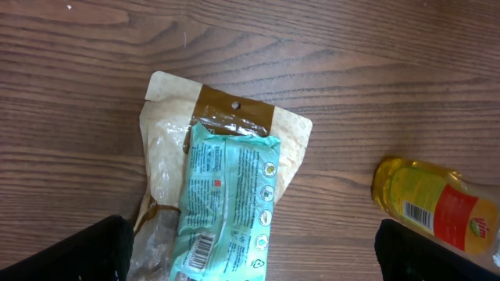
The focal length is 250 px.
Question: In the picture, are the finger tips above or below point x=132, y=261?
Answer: Above.

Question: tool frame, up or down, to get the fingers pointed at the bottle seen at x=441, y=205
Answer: down

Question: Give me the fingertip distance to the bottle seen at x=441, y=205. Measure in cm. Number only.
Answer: 19.7

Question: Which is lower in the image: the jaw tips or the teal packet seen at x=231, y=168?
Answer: The jaw tips.

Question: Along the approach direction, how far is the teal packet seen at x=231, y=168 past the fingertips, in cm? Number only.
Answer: 10.0

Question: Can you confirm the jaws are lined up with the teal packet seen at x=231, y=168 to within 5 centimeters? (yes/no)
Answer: Yes.

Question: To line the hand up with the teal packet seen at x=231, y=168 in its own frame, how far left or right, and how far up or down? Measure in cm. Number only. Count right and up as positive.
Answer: -1.4, -3.5

